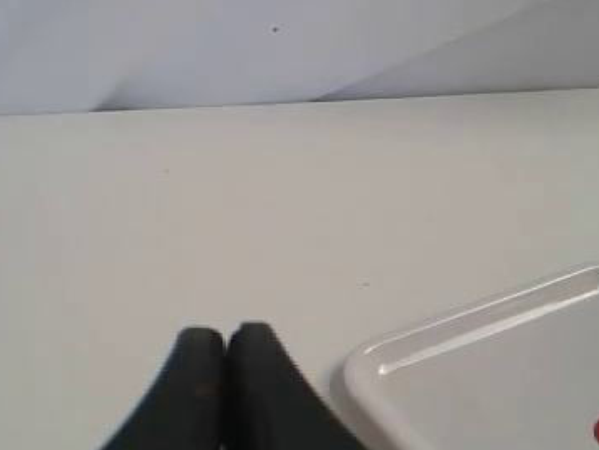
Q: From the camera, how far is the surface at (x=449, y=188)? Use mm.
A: 584
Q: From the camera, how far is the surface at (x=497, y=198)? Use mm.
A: 572
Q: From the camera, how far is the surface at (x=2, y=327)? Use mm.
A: 446
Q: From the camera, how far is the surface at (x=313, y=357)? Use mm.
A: 425
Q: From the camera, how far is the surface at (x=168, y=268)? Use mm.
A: 495
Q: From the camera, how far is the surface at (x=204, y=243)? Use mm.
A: 521
